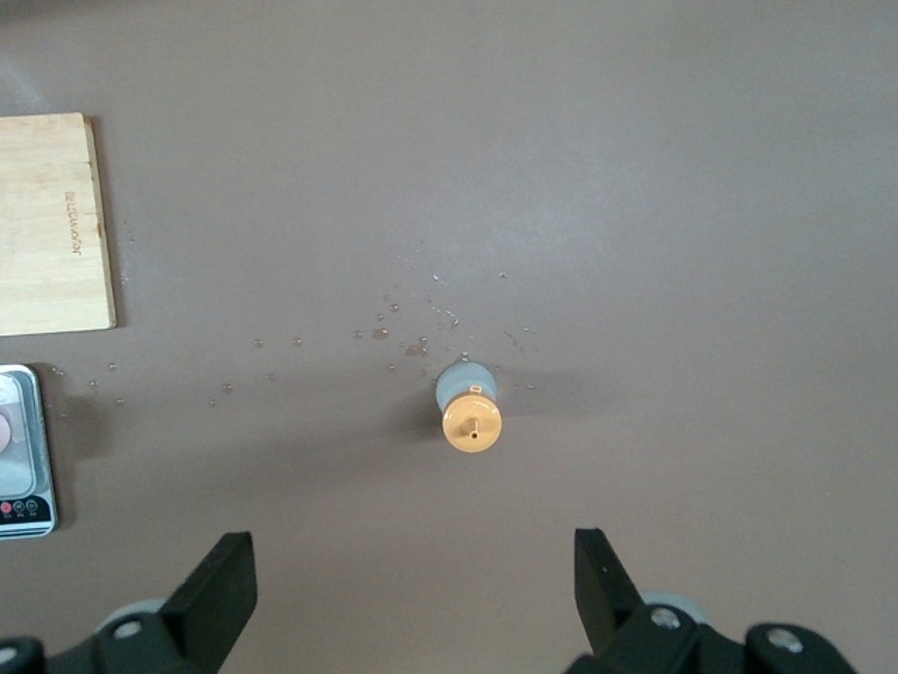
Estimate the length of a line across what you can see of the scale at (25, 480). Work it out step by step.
Physical size ~ 19.9 cm
Edges: (28, 368), (28, 537)
Apparent size = 537 - 368 = 169 px
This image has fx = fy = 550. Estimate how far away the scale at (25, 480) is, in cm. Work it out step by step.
Depth = focal length * physical size / apparent size = 550 * 19.9 / 169 = 64.8 cm
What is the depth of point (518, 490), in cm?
65.9
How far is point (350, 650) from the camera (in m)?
0.675
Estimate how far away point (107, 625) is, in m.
0.104
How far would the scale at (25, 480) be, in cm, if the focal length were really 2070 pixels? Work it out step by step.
Depth = focal length * physical size / apparent size = 2070 * 19.9 / 169 = 243.7 cm
